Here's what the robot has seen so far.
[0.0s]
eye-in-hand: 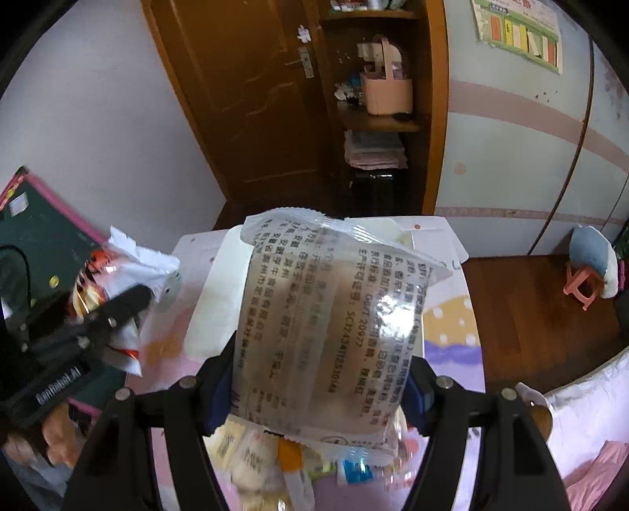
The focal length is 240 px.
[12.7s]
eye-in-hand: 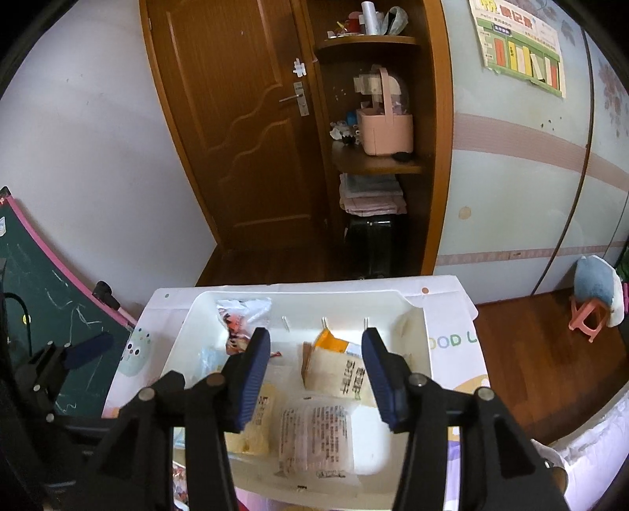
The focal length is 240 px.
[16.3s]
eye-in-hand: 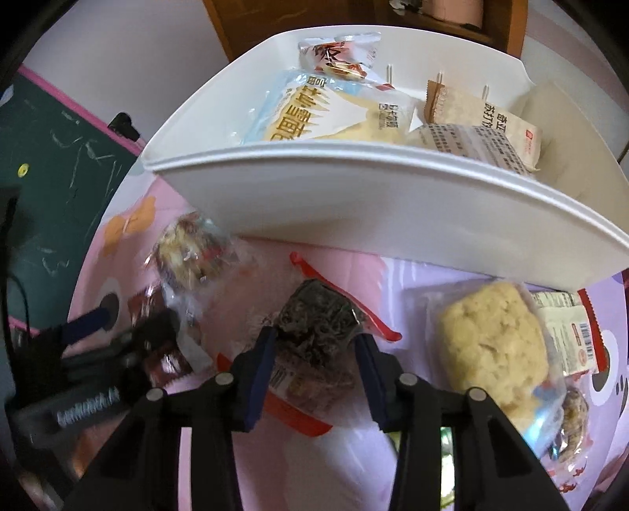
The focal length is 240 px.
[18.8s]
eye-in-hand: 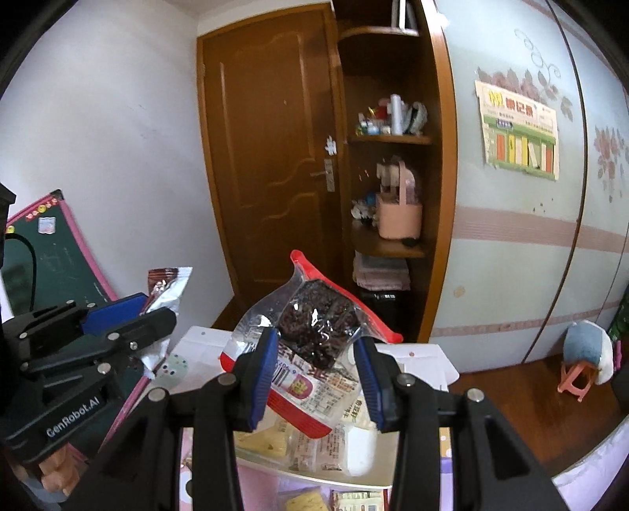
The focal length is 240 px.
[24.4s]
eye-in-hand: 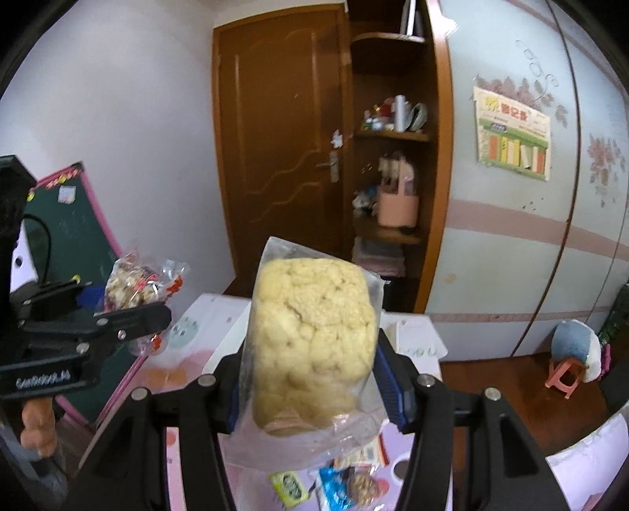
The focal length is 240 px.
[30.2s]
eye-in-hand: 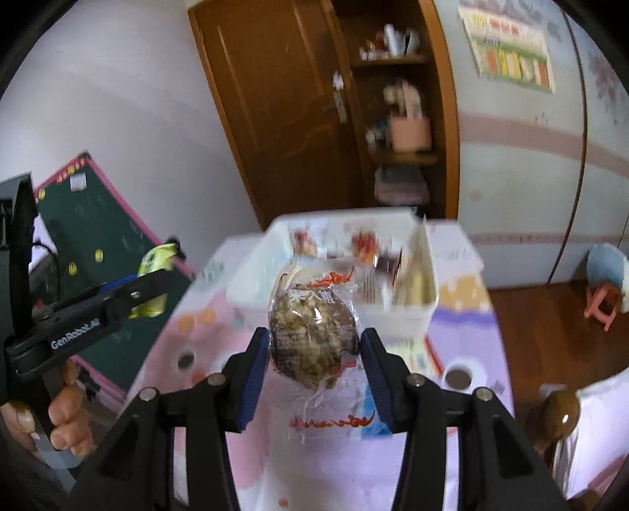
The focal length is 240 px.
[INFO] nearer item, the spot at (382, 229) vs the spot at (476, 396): The spot at (476, 396)
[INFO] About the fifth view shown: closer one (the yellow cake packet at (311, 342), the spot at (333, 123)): The yellow cake packet at (311, 342)
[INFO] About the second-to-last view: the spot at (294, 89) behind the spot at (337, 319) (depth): 1.061 metres
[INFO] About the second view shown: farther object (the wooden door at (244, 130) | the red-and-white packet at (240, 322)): The wooden door
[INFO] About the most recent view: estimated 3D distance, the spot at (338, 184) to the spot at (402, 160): 0.753 metres
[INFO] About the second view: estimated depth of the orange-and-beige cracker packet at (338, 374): 0.280 metres
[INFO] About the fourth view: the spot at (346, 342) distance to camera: 0.108 metres
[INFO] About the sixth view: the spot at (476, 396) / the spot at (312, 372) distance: 0.075 metres
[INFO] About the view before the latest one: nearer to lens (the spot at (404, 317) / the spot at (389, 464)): The spot at (389, 464)
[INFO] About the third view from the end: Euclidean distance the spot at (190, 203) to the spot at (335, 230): 0.910 metres
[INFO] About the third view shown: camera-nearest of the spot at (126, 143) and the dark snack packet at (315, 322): The dark snack packet at (315, 322)
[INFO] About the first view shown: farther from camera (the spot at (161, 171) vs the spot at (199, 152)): The spot at (199, 152)
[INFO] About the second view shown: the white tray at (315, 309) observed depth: 0.321 metres
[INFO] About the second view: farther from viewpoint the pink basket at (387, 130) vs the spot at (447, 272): The spot at (447, 272)
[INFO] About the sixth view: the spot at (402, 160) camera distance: 0.845 metres
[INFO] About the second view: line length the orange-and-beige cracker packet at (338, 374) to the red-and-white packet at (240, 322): 0.144 metres
